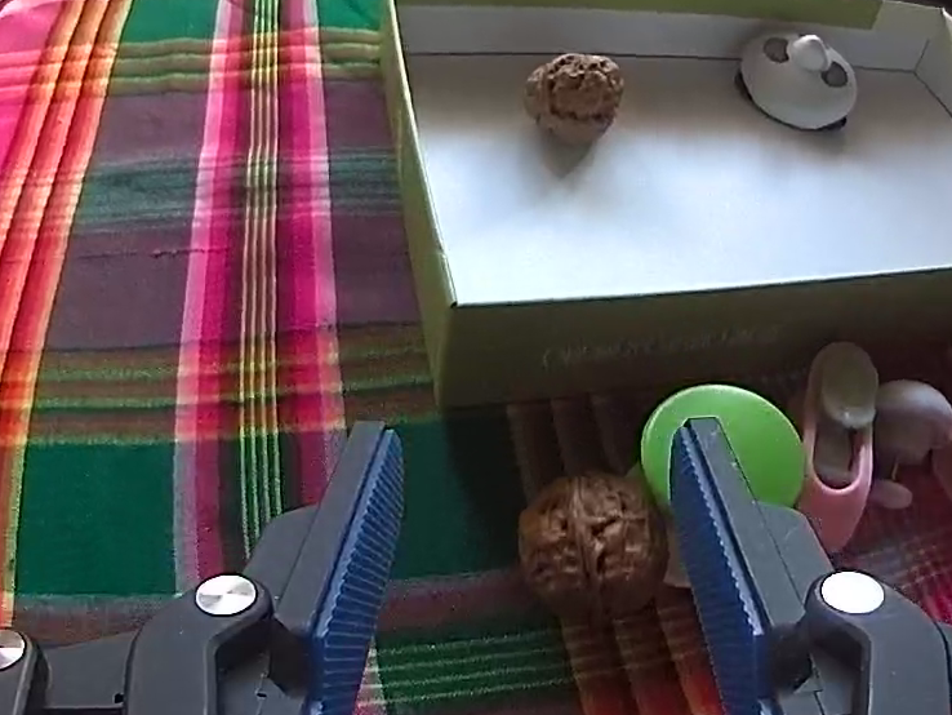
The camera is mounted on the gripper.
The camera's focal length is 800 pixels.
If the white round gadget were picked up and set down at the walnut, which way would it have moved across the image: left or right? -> left
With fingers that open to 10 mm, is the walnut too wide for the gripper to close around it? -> Yes.
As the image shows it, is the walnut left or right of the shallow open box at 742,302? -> left
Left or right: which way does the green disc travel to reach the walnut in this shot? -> left
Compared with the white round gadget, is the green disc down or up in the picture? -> down
